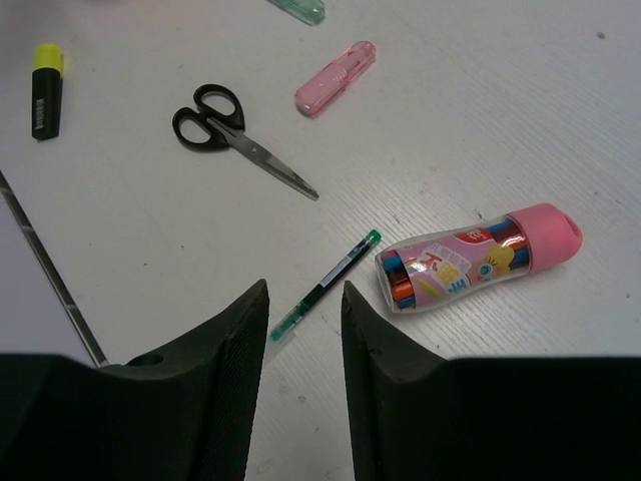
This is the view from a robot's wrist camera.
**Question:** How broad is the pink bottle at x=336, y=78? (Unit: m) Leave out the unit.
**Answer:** 0.026

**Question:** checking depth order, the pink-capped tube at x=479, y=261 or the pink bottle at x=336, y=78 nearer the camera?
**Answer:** pink-capped tube

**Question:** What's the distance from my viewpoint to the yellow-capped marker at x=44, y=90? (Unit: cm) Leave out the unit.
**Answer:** 39.0

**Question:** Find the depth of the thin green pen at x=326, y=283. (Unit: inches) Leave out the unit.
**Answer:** 11.6

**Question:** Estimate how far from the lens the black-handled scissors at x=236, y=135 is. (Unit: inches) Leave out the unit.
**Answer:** 13.8

